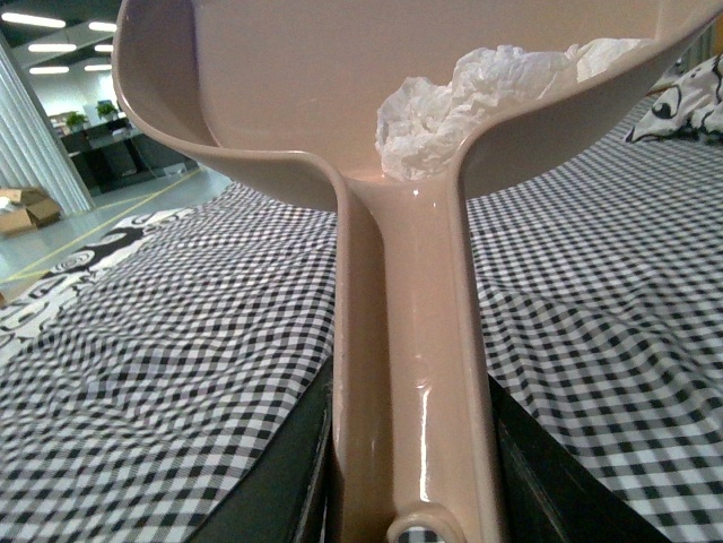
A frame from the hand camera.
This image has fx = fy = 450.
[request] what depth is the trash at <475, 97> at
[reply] 0.156 m
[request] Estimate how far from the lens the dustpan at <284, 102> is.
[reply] 0.203 m
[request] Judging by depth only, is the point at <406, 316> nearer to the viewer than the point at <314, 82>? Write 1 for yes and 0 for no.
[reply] 1
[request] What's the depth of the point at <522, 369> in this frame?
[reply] 0.448 m
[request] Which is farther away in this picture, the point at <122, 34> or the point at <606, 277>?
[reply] the point at <606, 277>
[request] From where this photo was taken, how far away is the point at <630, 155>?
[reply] 0.971 m
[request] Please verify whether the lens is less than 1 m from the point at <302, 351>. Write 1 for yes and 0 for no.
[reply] 1
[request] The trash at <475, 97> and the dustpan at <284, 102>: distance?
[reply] 0.089 m
